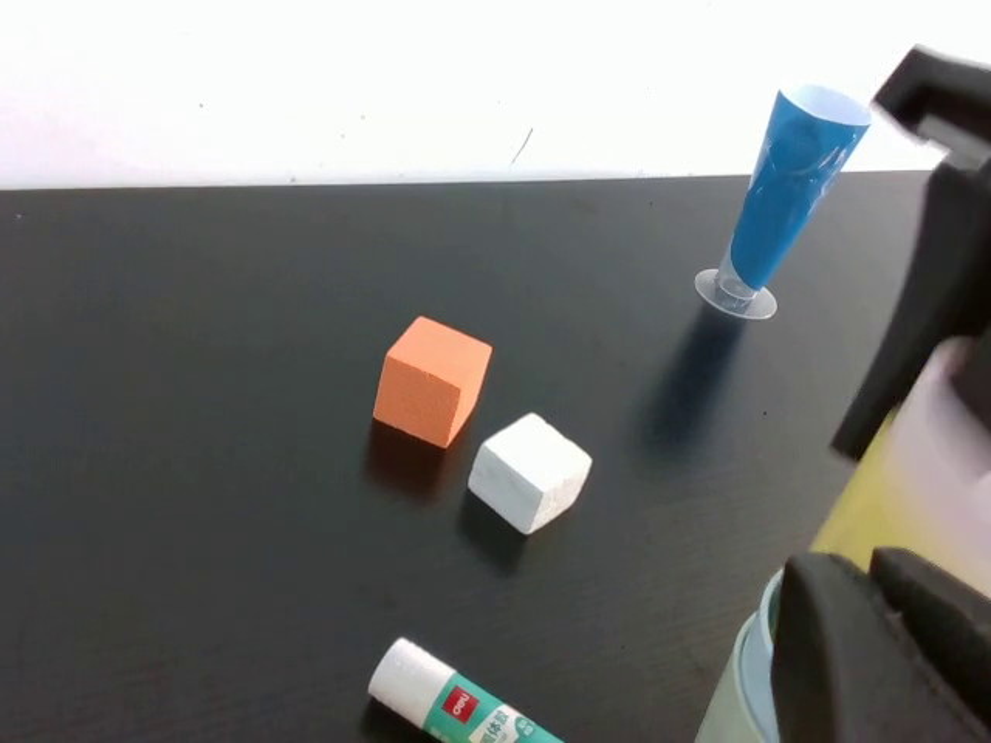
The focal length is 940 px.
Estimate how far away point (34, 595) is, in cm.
30.7
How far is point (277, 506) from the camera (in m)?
0.36
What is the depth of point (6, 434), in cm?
35.9
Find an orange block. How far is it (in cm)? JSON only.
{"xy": [435, 367], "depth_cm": 39.7}
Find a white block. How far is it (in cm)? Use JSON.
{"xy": [528, 471], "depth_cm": 37.1}
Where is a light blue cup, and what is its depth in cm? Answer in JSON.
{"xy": [816, 124], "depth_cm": 49.2}
